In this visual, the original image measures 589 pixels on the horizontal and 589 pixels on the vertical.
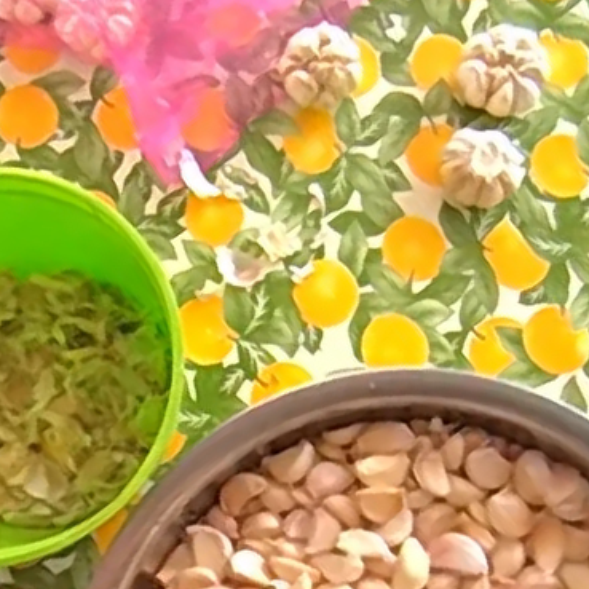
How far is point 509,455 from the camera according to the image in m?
0.599

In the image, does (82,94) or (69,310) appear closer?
(69,310)

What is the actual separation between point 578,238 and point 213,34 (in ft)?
1.013

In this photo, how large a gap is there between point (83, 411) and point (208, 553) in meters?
0.137

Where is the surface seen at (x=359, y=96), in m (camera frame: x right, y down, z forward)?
(0.049, -0.147, 0.742)

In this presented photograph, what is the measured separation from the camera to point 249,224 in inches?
28.12

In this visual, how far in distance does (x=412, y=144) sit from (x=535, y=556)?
0.312m

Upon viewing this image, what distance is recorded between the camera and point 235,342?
0.695m

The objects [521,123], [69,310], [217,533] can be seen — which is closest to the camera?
[217,533]

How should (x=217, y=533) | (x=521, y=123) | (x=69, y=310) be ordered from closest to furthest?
1. (x=217, y=533)
2. (x=69, y=310)
3. (x=521, y=123)

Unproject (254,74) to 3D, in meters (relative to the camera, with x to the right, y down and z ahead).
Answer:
(-0.030, -0.163, 0.741)

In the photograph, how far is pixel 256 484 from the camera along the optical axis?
0.588 meters

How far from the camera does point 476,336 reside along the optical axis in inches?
27.38

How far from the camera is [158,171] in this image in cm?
71.9

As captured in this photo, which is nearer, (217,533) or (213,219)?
(217,533)

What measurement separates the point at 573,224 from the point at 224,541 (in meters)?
0.343

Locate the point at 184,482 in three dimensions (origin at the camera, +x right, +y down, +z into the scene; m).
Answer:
(-0.063, 0.107, 0.560)

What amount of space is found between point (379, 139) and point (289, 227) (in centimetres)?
9.4

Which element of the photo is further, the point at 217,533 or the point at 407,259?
the point at 407,259

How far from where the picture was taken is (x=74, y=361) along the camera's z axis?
652mm

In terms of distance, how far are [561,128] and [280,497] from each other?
0.349 metres

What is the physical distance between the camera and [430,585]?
22.39 inches

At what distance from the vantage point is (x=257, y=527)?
0.589 m
